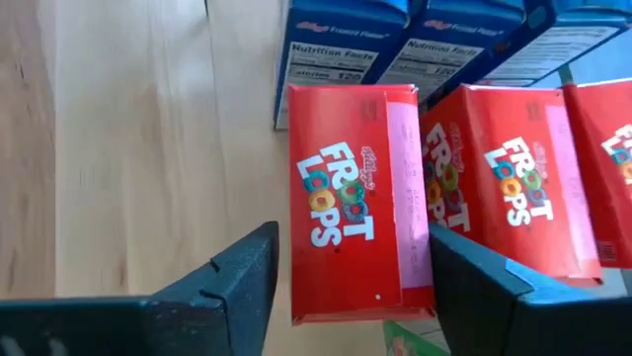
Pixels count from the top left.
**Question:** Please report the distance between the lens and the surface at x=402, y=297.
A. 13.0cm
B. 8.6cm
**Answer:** B.

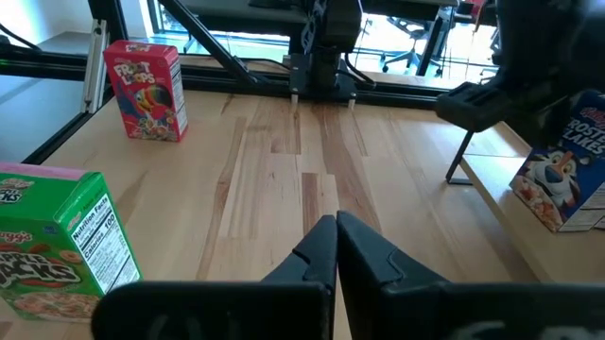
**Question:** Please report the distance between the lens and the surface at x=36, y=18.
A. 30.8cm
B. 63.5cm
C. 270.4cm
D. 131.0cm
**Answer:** C.

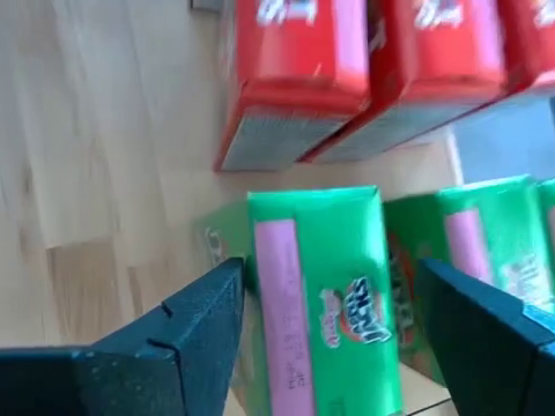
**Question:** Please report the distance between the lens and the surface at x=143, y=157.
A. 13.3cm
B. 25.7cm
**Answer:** B.

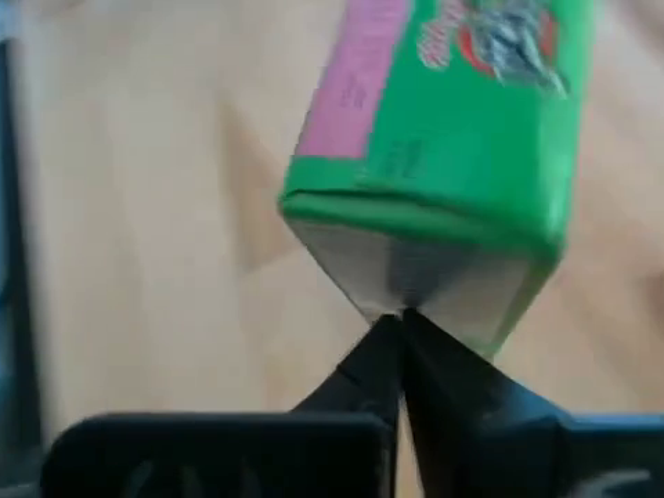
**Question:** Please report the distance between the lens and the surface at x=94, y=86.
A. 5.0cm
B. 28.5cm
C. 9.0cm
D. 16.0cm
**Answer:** B.

